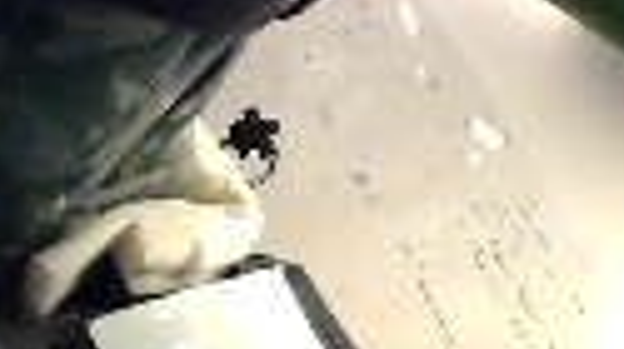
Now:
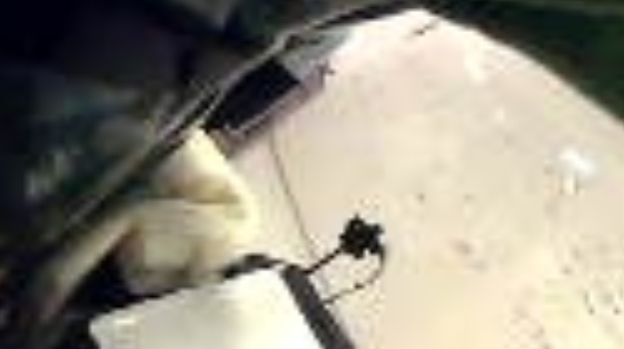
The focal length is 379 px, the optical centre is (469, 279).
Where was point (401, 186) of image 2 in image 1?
[301, 108]
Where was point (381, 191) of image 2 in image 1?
[277, 110]
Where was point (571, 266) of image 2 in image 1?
[461, 220]
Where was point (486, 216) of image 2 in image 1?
[382, 160]
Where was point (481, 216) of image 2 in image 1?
[378, 159]
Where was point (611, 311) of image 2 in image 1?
[497, 270]
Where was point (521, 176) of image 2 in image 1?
[430, 125]
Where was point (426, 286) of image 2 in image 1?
[307, 217]
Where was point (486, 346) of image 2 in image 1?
[364, 290]
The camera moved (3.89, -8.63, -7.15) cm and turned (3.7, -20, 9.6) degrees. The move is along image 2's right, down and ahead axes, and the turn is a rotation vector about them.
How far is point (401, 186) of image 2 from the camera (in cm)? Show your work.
Match in image 1: (301, 108)
Lens distortion: too large to triangulate
Estimated depth ~ 146.5 cm
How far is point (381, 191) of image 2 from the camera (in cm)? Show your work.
Match in image 1: (277, 110)
Lens distortion: too large to triangulate
Estimated depth ~ 148.7 cm
